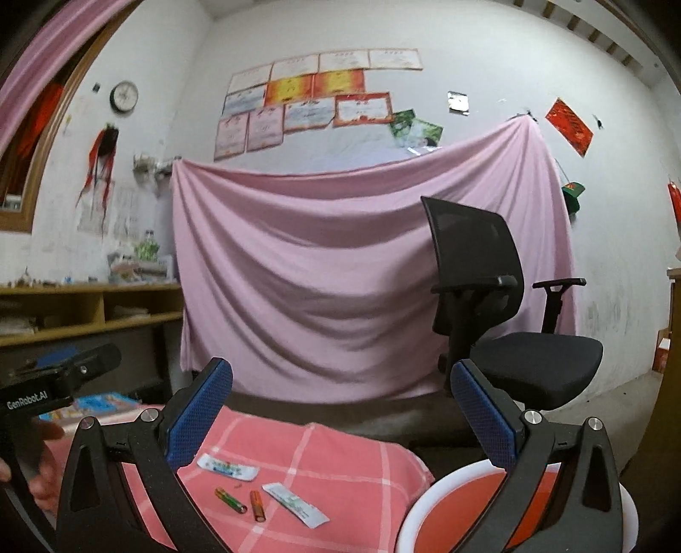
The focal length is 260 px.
Q: Is the surface at [467, 163] at less than 50 cm from the camera?
A) Yes
B) No
A: B
Q: Can you estimate how far the surface at [261, 403] is from the surface at [138, 362]?
A) 72 cm
B) 35 cm
A: A
Q: please estimate depth for the surface at [212, 238]
A) 105 cm
B) 197 cm
C) 371 cm
A: A
Q: Range to the surface at [357, 306]?
A) 97 cm
B) 164 cm
A: A
